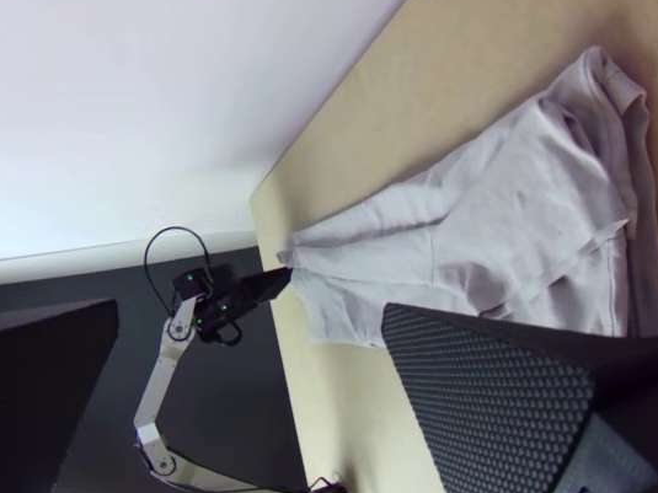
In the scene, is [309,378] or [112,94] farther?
[309,378]

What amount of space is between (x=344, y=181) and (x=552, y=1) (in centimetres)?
36.9

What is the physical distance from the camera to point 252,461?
70.43 inches

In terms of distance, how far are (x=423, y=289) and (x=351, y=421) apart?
1.117 ft

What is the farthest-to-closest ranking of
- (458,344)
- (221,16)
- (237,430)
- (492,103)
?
(237,430) > (221,16) > (492,103) > (458,344)

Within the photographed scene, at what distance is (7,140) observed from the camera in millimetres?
427

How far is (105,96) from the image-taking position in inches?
16.50

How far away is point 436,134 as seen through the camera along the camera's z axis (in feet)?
1.22

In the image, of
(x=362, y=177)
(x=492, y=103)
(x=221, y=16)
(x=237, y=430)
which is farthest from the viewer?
(x=237, y=430)

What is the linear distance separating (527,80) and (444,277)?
188mm

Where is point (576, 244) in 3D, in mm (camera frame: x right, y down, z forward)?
(168, 2, 251)

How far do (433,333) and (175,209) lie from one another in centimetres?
99.3

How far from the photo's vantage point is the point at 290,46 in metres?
0.43

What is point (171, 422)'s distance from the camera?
1.72 metres

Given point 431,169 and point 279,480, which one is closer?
point 431,169

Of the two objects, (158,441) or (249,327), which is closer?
(158,441)

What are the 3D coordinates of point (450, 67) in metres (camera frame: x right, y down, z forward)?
(0.110, -0.149, 0.329)

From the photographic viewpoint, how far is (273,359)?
1.93m

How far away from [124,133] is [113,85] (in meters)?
0.14

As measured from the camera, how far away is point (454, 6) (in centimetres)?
30.1

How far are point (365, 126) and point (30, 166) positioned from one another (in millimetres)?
501

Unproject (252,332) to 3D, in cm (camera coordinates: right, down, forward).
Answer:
(-34.7, 40.7, 193.3)

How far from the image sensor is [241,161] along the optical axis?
770 mm
